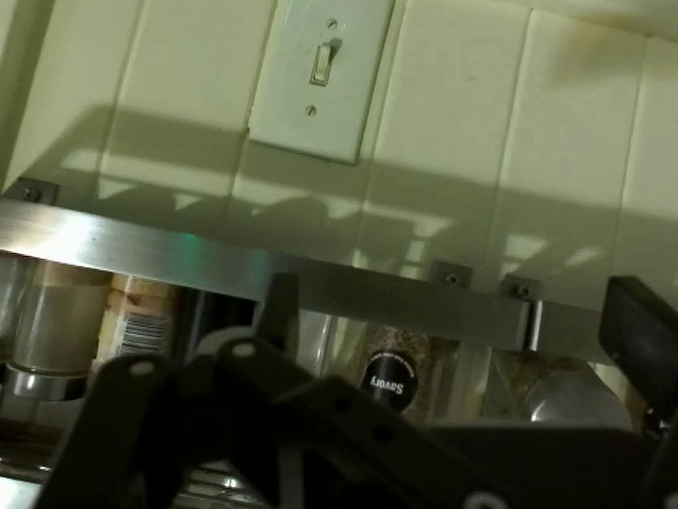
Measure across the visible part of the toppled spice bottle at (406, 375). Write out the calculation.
True size ≈ 3.5 cm
Endpoints: (363, 365), (432, 381)
Size in the image = √((432 - 363)² + (381 - 365)²) = 71 px
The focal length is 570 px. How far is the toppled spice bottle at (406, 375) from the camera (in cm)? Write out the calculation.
Distance = focal length × true size / size in the image = 570 × 3.5 / 71 = 28.1 cm
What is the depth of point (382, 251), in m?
0.36
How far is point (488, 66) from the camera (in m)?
0.38
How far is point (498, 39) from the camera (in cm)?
38.0
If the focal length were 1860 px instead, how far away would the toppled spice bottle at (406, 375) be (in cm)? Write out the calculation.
Distance = focal length × true size / size in the image = 1860 × 3.5 / 71 = 91.7 cm
